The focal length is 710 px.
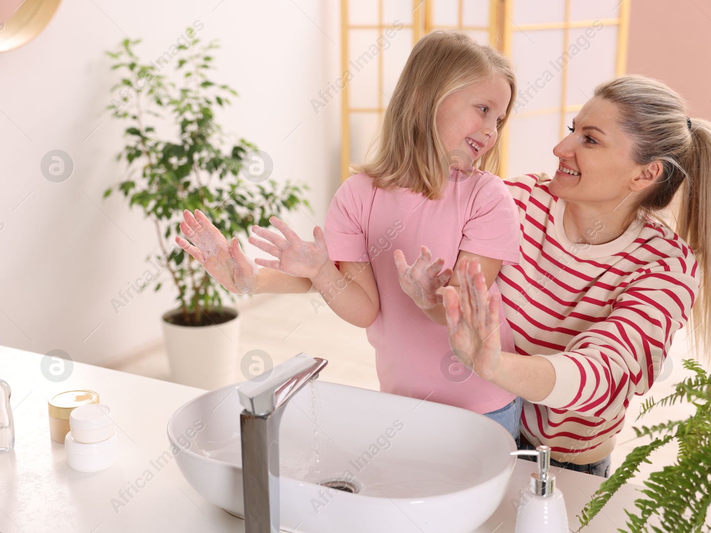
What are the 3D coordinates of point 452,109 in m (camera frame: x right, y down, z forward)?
(0.17, -0.28, 1.24)

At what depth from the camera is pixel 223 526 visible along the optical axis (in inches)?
36.5

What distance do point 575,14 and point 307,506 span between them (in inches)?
155

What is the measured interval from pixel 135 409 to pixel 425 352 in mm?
520

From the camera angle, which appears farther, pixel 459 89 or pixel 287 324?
pixel 287 324

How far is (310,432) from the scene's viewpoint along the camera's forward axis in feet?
3.69

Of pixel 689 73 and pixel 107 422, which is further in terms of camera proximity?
pixel 689 73

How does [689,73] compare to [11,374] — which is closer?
[11,374]

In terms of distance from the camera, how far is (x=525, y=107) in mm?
4037

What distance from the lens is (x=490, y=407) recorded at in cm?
125

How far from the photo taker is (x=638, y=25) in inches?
219

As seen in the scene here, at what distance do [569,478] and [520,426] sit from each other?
33cm

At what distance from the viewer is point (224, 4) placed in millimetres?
3398

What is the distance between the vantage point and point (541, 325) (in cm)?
128

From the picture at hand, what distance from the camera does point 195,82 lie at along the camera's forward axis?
328 centimetres

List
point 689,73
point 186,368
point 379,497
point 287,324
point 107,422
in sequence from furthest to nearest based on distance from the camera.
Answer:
point 689,73, point 287,324, point 186,368, point 107,422, point 379,497

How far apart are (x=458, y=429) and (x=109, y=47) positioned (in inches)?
93.6

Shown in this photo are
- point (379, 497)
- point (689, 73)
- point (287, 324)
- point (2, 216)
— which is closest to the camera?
point (379, 497)

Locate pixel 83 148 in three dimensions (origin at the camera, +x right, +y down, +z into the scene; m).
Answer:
(-1.06, -0.46, 2.76)

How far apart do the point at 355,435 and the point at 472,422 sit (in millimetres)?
183

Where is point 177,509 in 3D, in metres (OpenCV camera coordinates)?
(-0.24, 0.33, 0.97)

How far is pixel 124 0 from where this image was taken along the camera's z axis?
2875mm

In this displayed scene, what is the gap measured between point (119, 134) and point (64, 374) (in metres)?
1.77
